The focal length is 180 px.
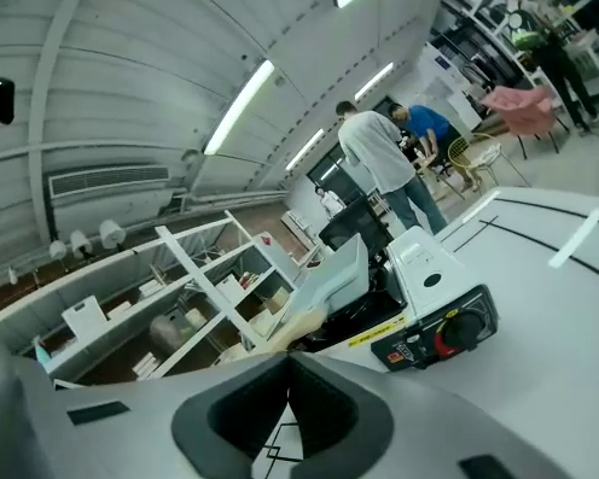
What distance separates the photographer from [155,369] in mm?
777

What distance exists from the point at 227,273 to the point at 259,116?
245.4 cm

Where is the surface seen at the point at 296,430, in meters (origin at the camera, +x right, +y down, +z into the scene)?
(-0.002, 0.300, 0.198)

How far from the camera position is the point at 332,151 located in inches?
197.38

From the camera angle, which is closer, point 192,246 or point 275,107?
point 192,246

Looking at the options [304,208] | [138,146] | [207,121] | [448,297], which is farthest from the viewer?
[304,208]

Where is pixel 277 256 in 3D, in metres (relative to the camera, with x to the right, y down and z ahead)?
(-0.307, 0.231, 2.478)

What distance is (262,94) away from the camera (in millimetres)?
2258

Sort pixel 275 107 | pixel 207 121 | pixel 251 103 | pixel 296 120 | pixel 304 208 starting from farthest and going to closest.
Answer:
pixel 304 208, pixel 296 120, pixel 275 107, pixel 251 103, pixel 207 121

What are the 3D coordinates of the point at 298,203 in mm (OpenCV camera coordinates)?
(-15, -1081, 5408)

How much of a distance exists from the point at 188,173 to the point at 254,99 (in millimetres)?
1384

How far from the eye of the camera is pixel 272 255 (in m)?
2.400

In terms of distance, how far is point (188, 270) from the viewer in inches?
54.74

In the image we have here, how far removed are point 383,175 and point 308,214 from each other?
381.3 centimetres

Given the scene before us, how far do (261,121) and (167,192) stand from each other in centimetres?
186.0

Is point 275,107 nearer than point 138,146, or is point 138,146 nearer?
point 138,146

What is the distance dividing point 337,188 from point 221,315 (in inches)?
187.93

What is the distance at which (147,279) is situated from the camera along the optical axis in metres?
1.541

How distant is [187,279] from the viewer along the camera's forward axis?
132.1cm

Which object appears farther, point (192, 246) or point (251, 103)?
point (251, 103)

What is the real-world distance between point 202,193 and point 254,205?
1.453 meters

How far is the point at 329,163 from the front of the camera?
512.2 cm

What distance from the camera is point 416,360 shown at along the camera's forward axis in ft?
0.513
